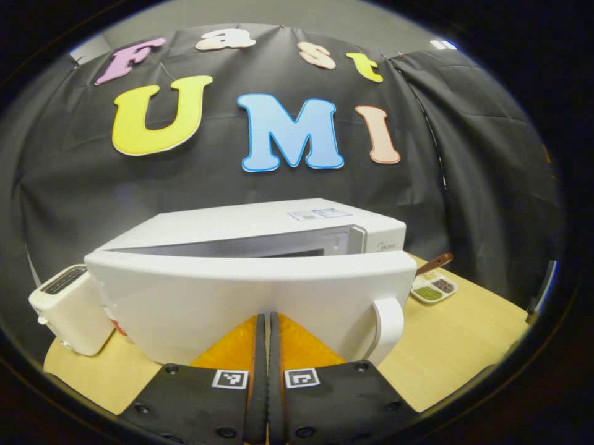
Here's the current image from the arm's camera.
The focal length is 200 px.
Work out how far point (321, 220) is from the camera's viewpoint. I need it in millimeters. About 264mm.
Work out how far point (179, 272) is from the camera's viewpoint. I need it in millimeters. About 129mm.
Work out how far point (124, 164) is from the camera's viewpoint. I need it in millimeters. About 386mm.
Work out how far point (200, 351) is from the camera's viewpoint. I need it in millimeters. About 155mm.
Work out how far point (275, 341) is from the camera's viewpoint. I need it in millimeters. About 100mm.
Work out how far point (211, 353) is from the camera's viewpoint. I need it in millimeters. About 80mm.
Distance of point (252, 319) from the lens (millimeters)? About 132mm.
